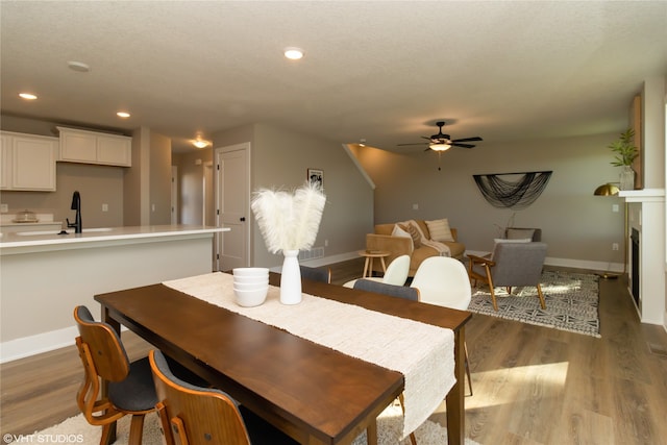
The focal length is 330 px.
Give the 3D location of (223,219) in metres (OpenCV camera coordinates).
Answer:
(-1.89, -0.05, 5.61)

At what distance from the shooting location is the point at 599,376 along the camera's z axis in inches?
87.5

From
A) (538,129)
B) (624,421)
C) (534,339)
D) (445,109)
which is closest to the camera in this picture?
(624,421)

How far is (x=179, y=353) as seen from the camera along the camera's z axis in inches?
43.8

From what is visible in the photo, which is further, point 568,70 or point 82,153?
point 82,153

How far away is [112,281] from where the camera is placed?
2.95 meters

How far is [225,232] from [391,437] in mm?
4520

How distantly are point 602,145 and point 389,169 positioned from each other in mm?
4200

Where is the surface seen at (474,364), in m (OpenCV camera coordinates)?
(1.04, 1.05, 2.42)

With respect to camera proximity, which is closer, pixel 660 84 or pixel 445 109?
pixel 660 84

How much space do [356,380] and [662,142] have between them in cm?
407

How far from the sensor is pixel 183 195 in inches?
332

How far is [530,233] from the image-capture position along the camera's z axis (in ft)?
19.0

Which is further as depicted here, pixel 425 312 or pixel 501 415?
pixel 501 415

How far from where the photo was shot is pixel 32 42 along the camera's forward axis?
2477mm

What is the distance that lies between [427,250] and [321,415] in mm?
4404

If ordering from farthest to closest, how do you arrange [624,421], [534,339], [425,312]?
[534,339]
[624,421]
[425,312]

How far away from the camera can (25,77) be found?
3.15 meters

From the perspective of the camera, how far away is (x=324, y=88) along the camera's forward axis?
3.47 metres

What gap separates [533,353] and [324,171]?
15.2 feet

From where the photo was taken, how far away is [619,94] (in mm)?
3703

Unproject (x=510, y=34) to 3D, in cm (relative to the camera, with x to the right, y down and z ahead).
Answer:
(128, -136, 237)

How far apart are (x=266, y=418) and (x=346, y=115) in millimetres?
4223
